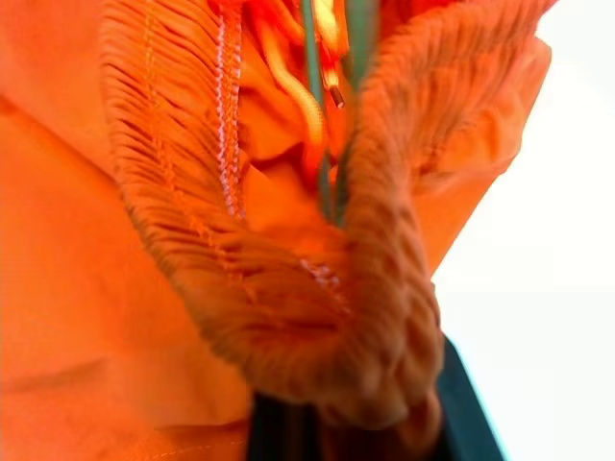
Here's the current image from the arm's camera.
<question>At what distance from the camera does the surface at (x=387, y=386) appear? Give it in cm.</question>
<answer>Measured from the camera, the surface at (x=387, y=386) is 6 cm away.</answer>
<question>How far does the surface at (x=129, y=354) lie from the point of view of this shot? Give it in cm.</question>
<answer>The distance from the camera to the surface at (x=129, y=354) is 12 cm.</answer>
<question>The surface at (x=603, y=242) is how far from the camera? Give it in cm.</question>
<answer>The camera is separated from the surface at (x=603, y=242) by 20 cm.</answer>
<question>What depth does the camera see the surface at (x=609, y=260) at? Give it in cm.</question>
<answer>Seen from the camera, the surface at (x=609, y=260) lies at a depth of 20 cm.</answer>
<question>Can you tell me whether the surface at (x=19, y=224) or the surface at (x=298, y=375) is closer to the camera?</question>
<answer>For the surface at (x=19, y=224) versus the surface at (x=298, y=375), closer to the camera is the surface at (x=298, y=375).</answer>
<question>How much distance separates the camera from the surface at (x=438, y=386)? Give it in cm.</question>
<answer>The surface at (x=438, y=386) sits 6 cm from the camera.</answer>
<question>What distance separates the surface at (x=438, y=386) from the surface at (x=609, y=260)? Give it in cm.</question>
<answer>A string stretched from the surface at (x=438, y=386) to the surface at (x=609, y=260) would measure 20 cm.</answer>
